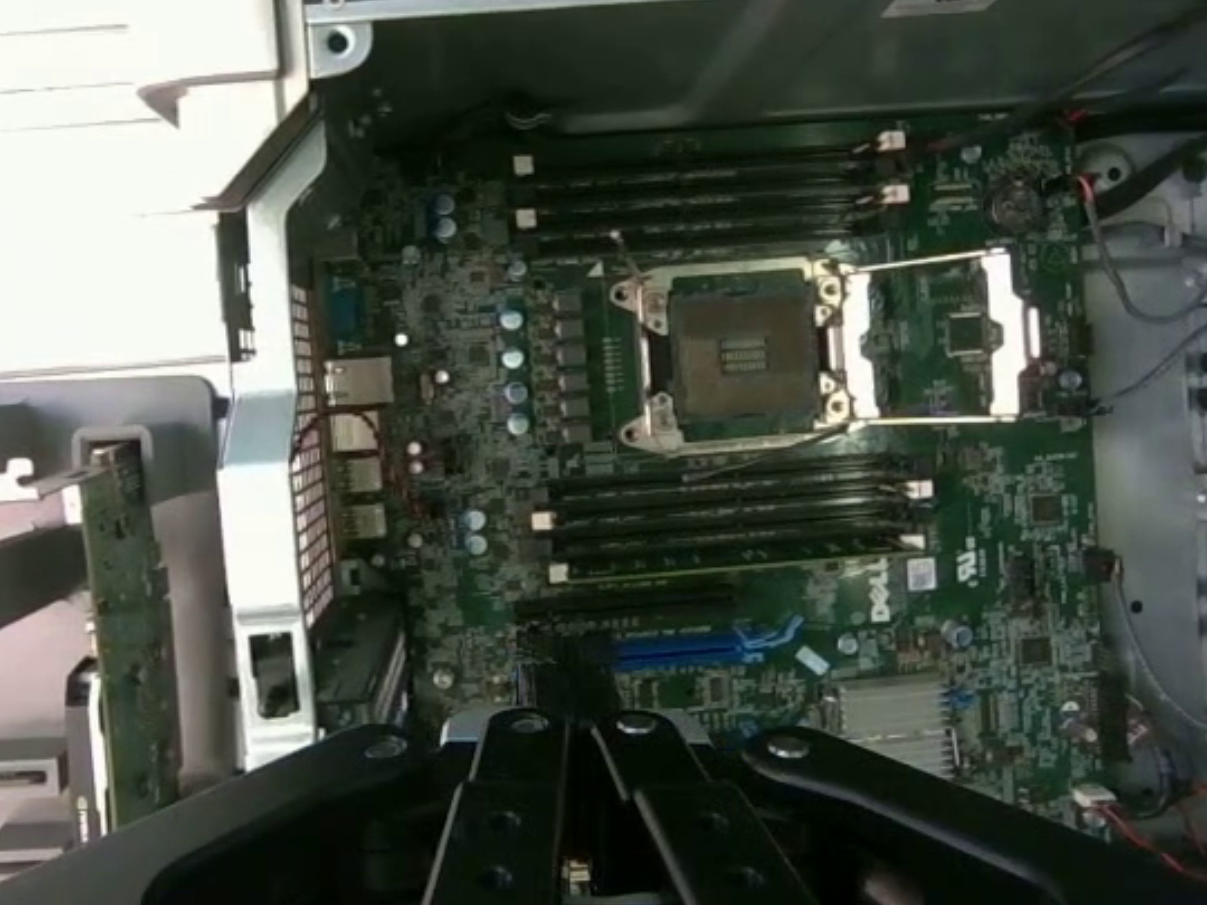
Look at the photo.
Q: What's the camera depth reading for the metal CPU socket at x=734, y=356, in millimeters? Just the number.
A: 350
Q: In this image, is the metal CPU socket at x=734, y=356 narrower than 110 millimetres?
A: yes
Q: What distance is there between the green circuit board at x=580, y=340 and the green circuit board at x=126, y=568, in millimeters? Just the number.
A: 187
